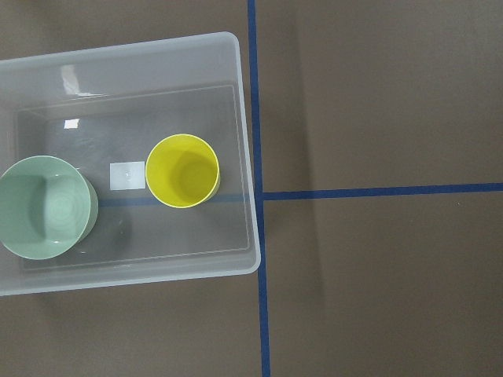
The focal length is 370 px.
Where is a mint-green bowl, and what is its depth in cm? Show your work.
Pixel: (48, 199)
Edges: (49, 156), (49, 258)
Size in the image = 258 - 156 = 102 px
Actual size ≈ 11.8 cm
Distance from the camera = focal length * actual size / size in the image = 370 * 11.8 / 102 = 42.8 cm
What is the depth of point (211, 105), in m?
0.46
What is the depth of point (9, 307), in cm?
45.4
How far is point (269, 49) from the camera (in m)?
0.47
